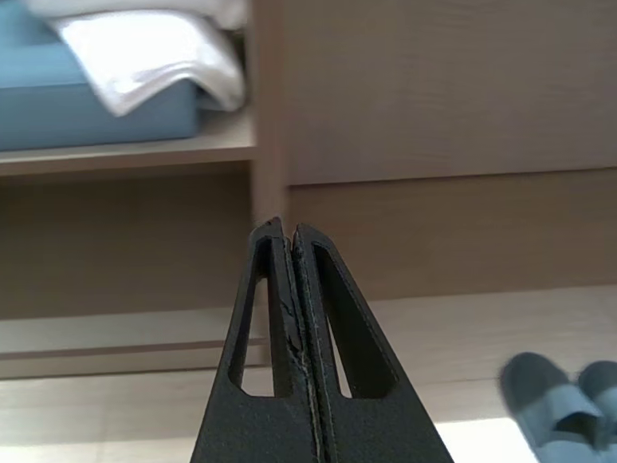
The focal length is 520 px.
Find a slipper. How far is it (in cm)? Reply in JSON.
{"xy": [553, 411], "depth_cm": 73.7}
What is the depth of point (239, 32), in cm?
70.5
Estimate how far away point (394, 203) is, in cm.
119.7
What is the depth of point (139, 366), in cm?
87.9
